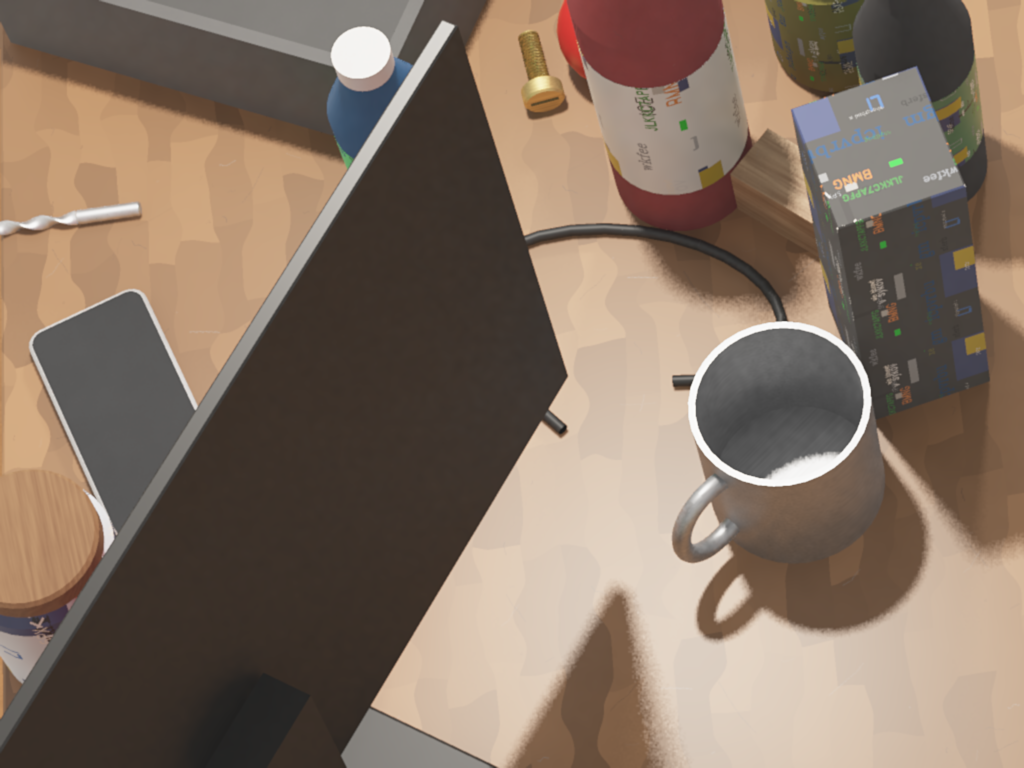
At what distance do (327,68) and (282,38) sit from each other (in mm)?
109

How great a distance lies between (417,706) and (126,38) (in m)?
0.417

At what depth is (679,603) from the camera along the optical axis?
224.0 centimetres

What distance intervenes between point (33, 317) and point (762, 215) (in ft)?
1.306

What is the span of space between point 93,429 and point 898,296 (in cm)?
45.0

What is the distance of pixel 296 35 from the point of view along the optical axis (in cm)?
242.7

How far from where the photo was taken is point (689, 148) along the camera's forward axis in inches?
89.07

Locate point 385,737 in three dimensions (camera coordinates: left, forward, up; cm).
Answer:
(6.4, 222.1, -17.9)

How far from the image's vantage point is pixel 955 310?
219.1 centimetres

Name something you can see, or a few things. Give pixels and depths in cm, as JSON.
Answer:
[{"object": "phone", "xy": [115, 395], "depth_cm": 233.6}]

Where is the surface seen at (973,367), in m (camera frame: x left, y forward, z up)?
(-0.236, 2.250, 0.008)

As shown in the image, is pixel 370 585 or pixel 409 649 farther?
pixel 409 649

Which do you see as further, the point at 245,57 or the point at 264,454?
the point at 245,57

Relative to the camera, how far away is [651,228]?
2.334m

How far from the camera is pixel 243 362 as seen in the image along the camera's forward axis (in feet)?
5.915

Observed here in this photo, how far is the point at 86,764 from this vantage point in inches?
71.66

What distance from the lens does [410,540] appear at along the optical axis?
205.0 centimetres

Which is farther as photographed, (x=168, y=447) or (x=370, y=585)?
(x=168, y=447)
